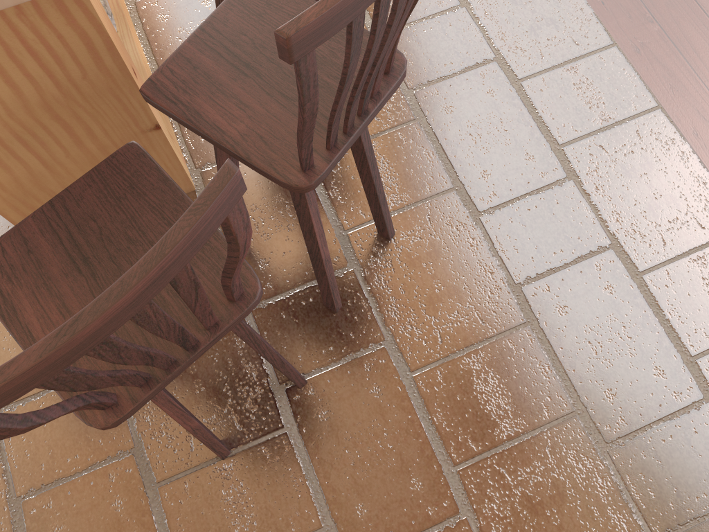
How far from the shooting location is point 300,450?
5.97 feet

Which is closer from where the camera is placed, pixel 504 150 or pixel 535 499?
pixel 535 499

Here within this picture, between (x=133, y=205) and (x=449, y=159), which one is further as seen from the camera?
(x=449, y=159)

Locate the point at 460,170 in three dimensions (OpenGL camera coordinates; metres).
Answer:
(0.37, 0.33, -2.13)

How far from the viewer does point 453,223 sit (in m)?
2.06

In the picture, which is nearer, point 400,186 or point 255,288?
point 255,288

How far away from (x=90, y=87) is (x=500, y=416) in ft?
4.74

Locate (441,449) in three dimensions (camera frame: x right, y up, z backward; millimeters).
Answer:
(257, -543, -1814)

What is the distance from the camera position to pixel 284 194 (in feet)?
6.92

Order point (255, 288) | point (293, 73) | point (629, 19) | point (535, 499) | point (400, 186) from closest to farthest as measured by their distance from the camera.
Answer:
point (255, 288), point (293, 73), point (535, 499), point (400, 186), point (629, 19)

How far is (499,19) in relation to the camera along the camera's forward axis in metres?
2.35

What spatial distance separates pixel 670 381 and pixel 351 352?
98 centimetres

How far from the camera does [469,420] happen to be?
184 cm

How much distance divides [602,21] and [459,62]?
58 centimetres

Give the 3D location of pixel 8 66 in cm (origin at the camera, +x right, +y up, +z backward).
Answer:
(-77, 44, -136)

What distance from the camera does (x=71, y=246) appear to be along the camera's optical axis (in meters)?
1.13

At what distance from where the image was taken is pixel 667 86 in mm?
2237

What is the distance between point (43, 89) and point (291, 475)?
1.22 m

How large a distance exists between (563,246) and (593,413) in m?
0.54

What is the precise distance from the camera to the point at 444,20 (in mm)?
2355

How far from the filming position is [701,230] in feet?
6.70

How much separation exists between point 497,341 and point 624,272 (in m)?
0.49

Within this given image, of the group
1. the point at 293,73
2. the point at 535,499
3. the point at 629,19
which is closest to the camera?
the point at 293,73
